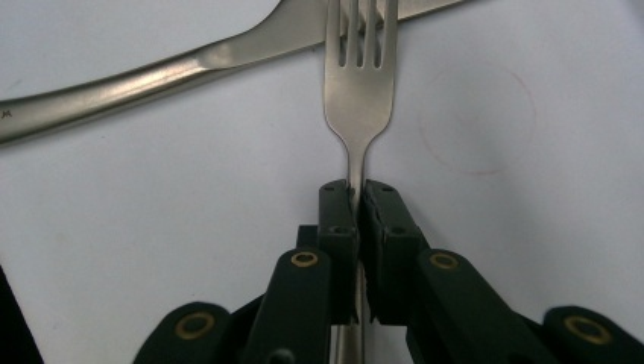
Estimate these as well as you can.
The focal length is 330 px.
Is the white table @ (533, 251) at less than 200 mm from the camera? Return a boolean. true
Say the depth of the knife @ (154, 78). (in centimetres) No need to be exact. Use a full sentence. In camera coordinates, the knife @ (154, 78) has a depth of 11 cm.
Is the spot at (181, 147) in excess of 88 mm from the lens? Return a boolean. true
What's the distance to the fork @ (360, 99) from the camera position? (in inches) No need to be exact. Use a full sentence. The z-distance from the camera to the fork @ (360, 99) is 4 in.
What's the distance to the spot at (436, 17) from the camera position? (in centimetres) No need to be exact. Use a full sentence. The distance from the camera to the spot at (436, 17) is 11 cm.
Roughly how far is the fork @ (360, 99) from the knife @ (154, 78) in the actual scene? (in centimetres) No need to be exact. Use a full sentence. The segment joining the fork @ (360, 99) and the knife @ (154, 78) has a length of 7 cm.
